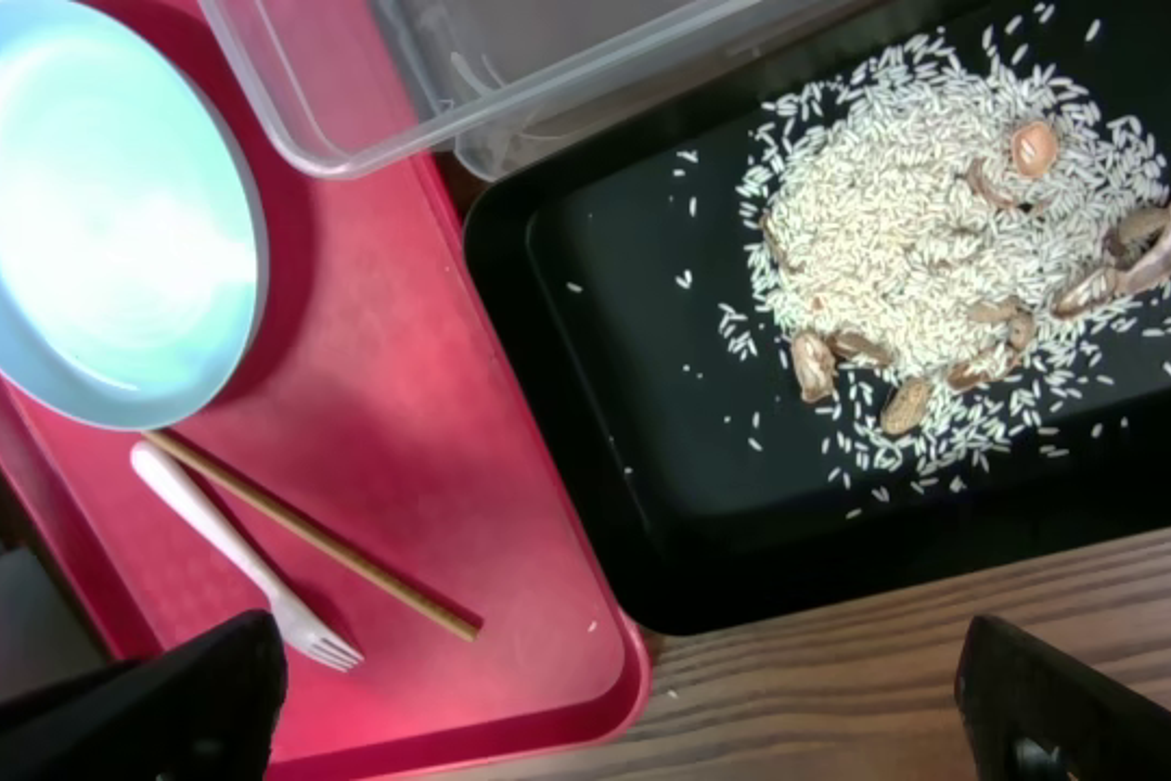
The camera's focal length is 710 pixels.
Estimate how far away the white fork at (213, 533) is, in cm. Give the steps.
Physical span ≈ 15.5 cm
Edges: (132, 448), (345, 671)
Span in pixels = √((345 - 132)² + (671 - 448)²) = 308 px
Depth = focal length · physical span / span in pixels = 710 · 15.5 / 308 = 35.7 cm
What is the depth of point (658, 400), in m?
0.29
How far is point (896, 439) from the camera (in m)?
0.27
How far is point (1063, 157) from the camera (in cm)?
23.2
